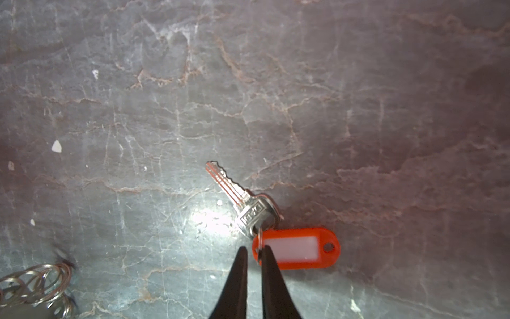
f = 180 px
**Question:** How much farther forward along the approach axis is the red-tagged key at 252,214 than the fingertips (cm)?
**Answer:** about 1.9 cm

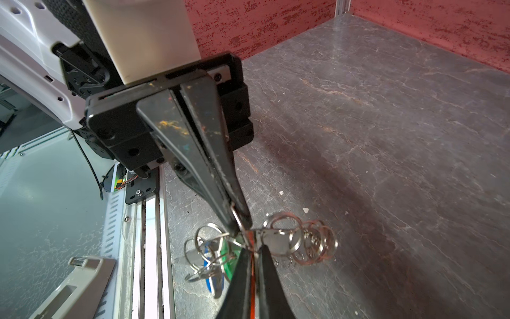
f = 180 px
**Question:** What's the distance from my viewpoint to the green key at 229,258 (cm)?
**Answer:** about 20.0 cm

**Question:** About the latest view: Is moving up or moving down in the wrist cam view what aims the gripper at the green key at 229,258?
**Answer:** down

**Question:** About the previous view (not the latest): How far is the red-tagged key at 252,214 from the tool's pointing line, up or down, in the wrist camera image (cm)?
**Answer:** up: 1.0 cm

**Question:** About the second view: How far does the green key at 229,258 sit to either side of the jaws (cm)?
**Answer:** left: 2.3 cm

